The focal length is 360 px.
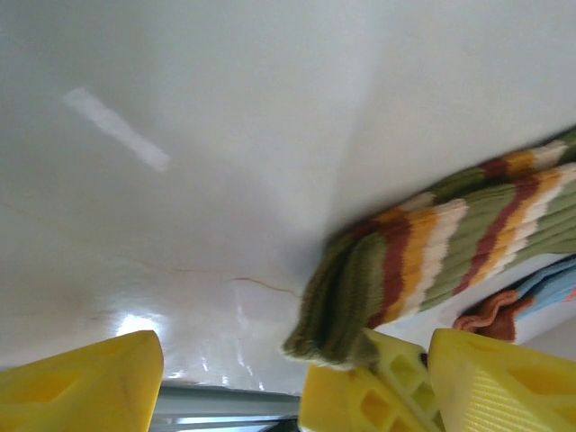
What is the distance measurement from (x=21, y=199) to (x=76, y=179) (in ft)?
0.03

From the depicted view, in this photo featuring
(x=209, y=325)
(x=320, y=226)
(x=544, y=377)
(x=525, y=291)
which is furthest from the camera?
(x=525, y=291)

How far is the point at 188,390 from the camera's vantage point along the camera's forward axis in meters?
0.17

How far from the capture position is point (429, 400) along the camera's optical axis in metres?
0.14

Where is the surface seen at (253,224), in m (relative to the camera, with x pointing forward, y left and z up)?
(0.093, 0.009, -0.002)

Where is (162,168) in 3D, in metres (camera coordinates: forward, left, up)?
(0.069, 0.025, 0.009)

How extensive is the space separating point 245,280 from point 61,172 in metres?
0.06

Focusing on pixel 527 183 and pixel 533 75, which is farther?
pixel 527 183

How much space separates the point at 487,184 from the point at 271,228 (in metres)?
0.07

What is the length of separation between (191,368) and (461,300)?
0.549ft

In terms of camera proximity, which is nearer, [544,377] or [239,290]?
[544,377]

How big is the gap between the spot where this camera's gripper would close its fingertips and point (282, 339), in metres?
0.07

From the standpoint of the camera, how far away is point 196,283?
10.3 centimetres

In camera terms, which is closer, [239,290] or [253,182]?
[253,182]

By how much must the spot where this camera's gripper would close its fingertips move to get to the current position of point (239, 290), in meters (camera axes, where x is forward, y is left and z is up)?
(0.022, 0.017, 0.011)

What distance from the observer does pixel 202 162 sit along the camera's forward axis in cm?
7.2

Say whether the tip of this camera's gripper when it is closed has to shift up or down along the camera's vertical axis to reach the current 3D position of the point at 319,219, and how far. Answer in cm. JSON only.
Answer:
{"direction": "up", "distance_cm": 3.4}

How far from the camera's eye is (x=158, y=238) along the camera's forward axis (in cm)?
8.4

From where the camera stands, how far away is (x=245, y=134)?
0.232 ft

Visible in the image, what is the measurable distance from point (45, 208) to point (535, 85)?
11.9 centimetres

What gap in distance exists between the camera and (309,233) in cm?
10.5

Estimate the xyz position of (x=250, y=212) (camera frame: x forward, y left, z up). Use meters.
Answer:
(0.089, 0.009, 0.001)

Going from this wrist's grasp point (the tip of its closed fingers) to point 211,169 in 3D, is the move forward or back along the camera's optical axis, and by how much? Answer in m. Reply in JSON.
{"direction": "back", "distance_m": 0.019}

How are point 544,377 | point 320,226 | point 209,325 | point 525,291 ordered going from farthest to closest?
point 525,291, point 209,325, point 320,226, point 544,377

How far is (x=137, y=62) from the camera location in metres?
0.05

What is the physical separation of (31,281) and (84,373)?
25 mm

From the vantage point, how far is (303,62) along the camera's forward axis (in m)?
0.06
